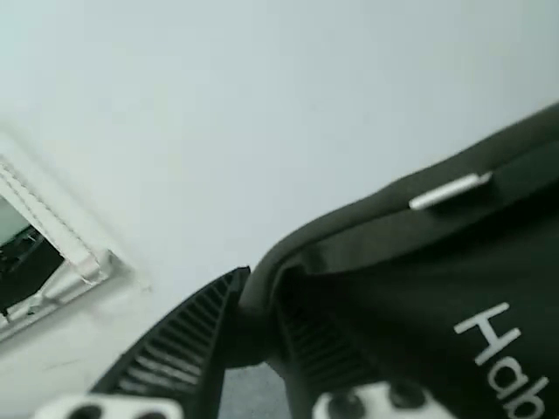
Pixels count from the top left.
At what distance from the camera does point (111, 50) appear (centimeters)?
about 44.9 cm
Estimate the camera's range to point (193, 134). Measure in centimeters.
about 50.2 cm
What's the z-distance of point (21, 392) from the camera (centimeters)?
about 64.7 cm
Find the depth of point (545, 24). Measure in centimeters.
about 47.5 cm
